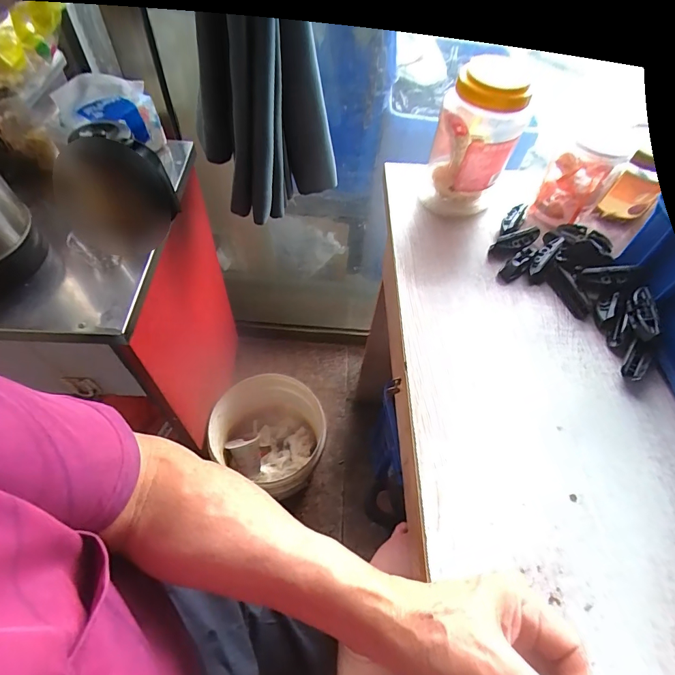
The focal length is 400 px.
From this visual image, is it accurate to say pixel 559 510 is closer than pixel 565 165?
Yes

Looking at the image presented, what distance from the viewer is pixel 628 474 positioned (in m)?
0.372

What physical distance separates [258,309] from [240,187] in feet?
3.122

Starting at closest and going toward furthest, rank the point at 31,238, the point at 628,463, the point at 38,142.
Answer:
the point at 628,463 → the point at 31,238 → the point at 38,142

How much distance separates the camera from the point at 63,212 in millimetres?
697

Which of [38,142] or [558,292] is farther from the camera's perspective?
[38,142]

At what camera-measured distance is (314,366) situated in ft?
4.395

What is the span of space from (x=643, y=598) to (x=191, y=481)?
369 millimetres

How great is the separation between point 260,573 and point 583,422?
331 millimetres

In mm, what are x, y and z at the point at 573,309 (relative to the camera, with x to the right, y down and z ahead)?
(277, -32, 469)

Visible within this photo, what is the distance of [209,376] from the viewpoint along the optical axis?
904mm

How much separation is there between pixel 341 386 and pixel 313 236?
0.484 m

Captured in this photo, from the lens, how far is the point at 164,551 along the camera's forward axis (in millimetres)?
298

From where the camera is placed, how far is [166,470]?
0.321m

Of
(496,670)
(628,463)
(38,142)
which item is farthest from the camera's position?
(38,142)

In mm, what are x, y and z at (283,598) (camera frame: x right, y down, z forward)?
(-37, 183, 280)

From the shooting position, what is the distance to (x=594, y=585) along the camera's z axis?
0.319 meters

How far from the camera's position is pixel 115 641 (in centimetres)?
27.0

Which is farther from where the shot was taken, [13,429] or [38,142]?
[38,142]

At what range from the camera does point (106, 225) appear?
2.182ft

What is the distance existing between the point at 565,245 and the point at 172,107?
802 mm

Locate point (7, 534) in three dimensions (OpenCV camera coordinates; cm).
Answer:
(-16.4, 9.8, 19.9)

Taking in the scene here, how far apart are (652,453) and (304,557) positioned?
34.6 centimetres
